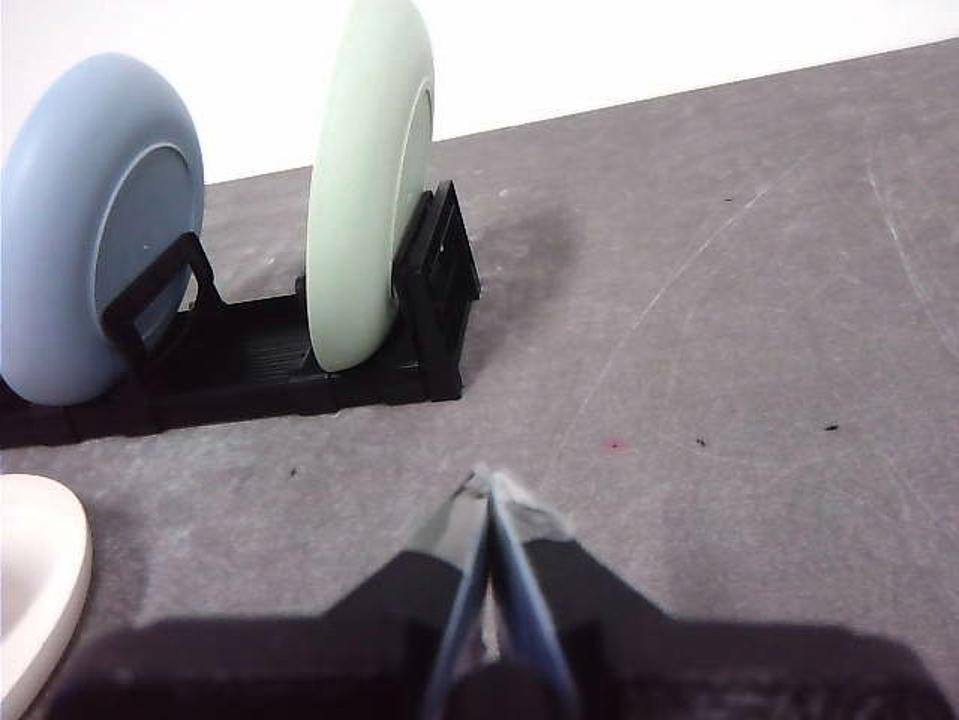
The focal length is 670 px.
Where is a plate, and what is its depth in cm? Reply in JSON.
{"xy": [105, 165], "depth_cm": 32.0}
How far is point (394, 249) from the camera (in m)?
0.315
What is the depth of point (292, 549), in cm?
29.6
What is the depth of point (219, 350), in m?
0.452
